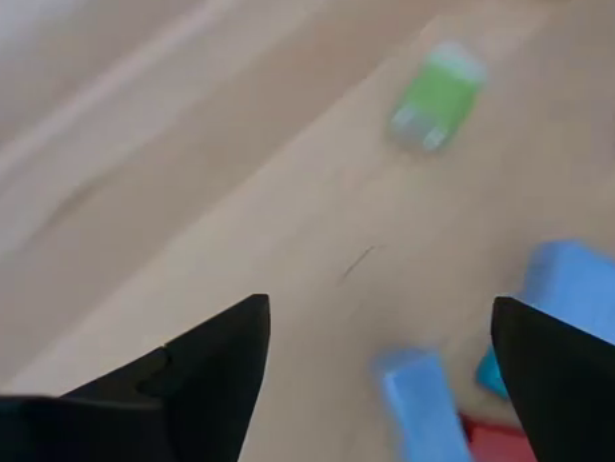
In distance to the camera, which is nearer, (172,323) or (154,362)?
(154,362)

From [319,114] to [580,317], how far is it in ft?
0.568

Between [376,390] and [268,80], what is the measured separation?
0.177 m

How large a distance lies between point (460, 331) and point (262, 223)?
12.1 cm

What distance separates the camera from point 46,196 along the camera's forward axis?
229 mm

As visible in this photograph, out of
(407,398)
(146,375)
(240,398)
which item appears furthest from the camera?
(407,398)

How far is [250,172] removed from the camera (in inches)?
9.23

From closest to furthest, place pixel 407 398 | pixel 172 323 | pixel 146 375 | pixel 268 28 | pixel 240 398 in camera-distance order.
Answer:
pixel 146 375 < pixel 240 398 < pixel 407 398 < pixel 172 323 < pixel 268 28

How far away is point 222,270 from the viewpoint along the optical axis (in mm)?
227

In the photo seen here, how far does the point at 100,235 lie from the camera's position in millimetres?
227

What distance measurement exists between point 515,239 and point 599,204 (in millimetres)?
57

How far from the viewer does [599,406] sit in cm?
6.4

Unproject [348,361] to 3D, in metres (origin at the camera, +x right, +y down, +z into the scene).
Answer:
(0.022, 0.068, 0.223)

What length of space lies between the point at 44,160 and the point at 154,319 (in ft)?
0.326

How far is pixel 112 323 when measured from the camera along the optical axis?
0.222 meters

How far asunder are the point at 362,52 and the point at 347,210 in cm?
9.2

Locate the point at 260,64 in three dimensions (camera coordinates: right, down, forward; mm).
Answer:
(-25, -92, 243)

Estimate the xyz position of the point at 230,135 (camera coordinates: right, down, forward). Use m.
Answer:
(-0.041, -0.051, 0.237)

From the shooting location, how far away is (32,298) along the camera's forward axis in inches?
8.74

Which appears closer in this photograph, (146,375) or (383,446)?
(146,375)

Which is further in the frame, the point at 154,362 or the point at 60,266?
the point at 60,266

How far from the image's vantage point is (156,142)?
23.5cm

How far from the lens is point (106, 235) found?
0.227 meters
